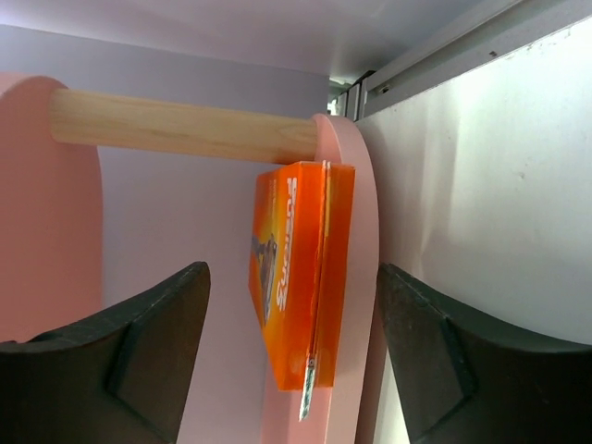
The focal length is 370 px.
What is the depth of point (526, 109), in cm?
10.7
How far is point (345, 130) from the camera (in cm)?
19.6
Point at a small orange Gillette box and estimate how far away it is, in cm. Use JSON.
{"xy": [302, 199], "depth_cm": 15.1}
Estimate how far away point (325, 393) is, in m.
0.185
